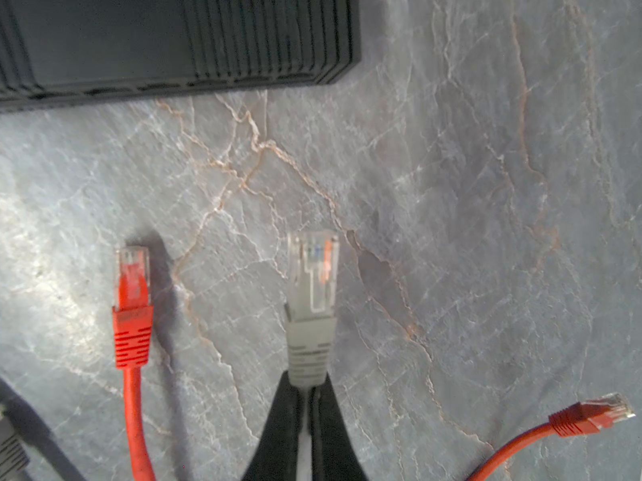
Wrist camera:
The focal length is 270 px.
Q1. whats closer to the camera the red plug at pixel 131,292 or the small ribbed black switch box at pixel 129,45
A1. small ribbed black switch box

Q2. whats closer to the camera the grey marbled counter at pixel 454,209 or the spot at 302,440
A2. spot at 302,440

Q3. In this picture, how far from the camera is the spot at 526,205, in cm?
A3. 15.9

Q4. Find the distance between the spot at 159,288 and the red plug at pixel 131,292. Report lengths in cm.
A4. 1.6

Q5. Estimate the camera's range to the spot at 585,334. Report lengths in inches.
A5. 8.2

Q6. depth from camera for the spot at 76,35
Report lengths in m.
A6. 0.062

